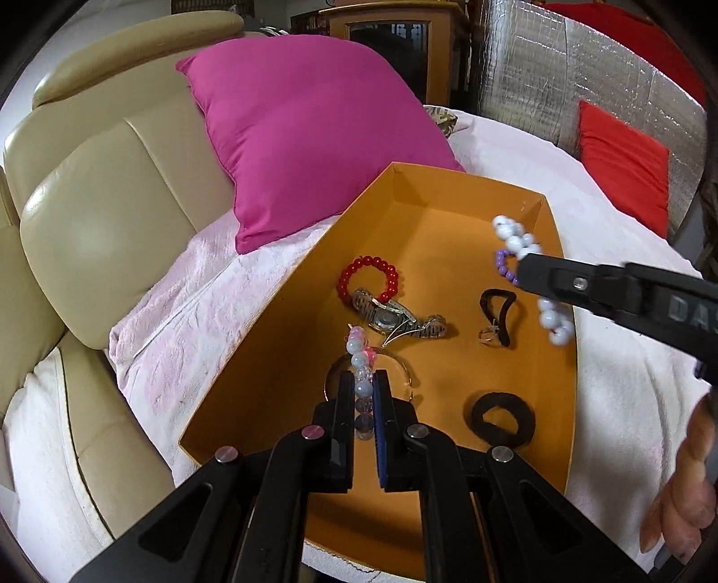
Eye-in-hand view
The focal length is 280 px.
Tell me if the spot at pixel [258, 466] is beyond 3 centimetres from the camera. Return a boolean.
True

Tell me if the spot at pixel [173, 310] is beyond 44 centimetres from the camera. Return a boolean.
False

Tell me if the spot at pixel [565, 425] is beyond 20 centimetres from the camera. Return a boolean.
False

Tell me if the spot at pixel [585, 230] is beyond 70 centimetres from the camera. Return a boolean.
False

Tell me if the spot at pixel [511, 487] is beyond 3.1 centimetres from the camera. Return a boolean.
True

Tell me if the spot at pixel [275, 413] is beyond 7.3 centimetres from the camera. Return a boolean.
True

